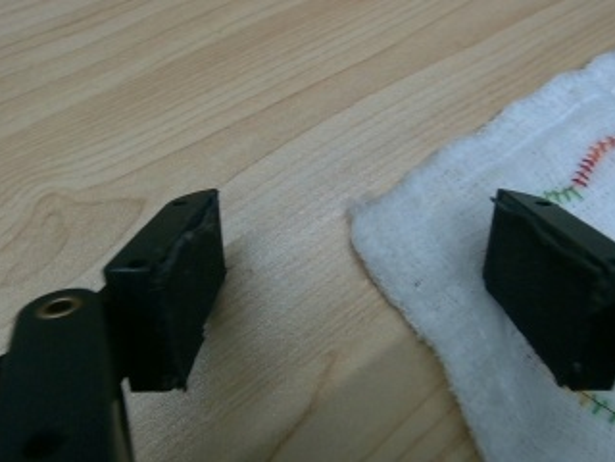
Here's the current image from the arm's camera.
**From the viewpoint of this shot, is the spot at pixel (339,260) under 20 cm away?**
yes

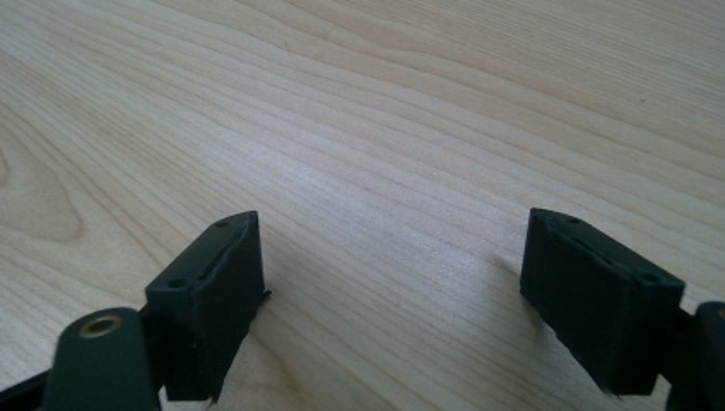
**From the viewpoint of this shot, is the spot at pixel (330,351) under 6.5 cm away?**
no

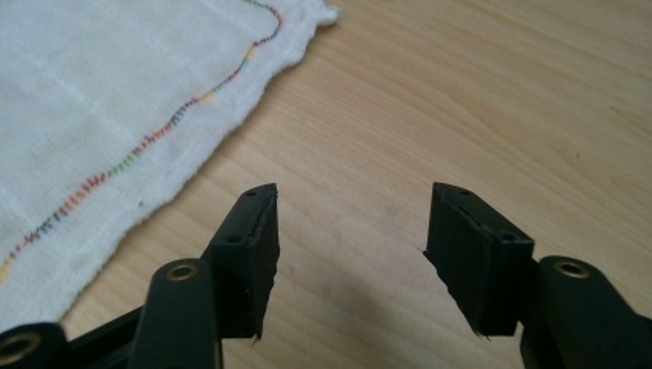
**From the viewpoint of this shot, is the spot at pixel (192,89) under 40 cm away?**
yes

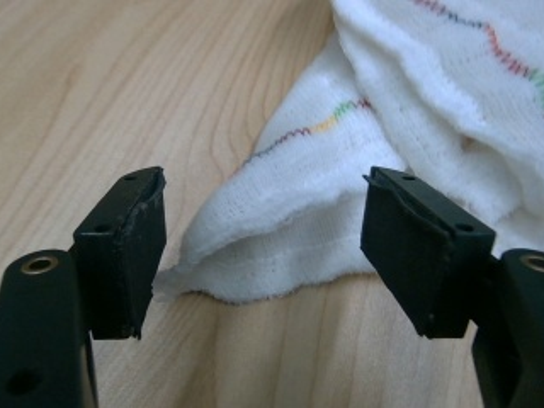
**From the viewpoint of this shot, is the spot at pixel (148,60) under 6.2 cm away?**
no

